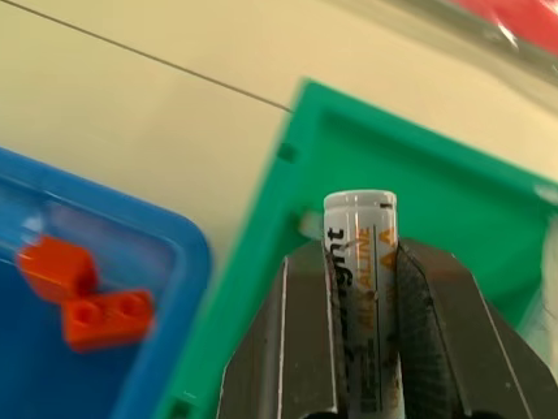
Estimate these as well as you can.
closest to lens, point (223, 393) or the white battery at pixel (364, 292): point (223, 393)
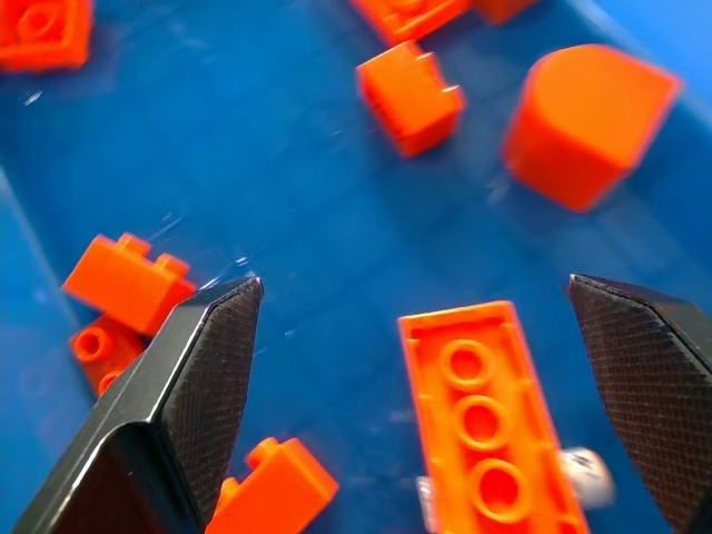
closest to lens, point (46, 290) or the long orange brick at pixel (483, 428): the long orange brick at pixel (483, 428)
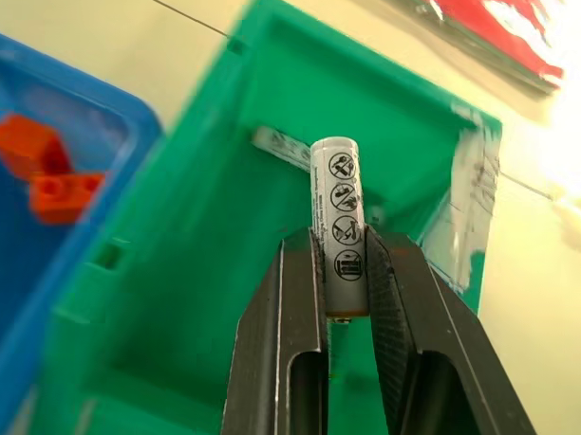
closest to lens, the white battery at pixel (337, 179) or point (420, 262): point (420, 262)
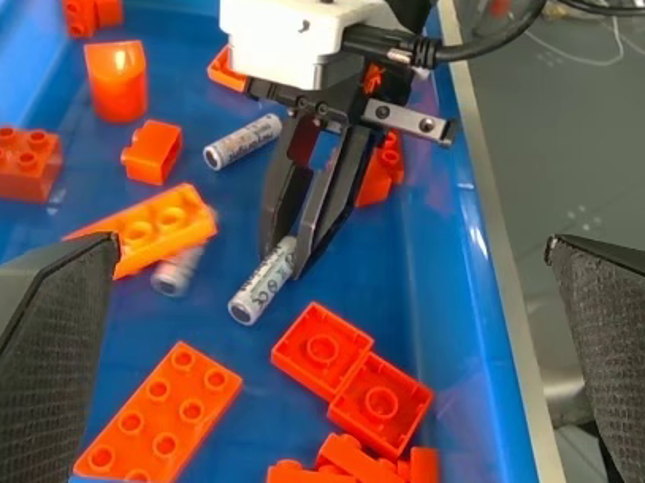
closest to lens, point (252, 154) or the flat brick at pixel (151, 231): the flat brick at pixel (151, 231)
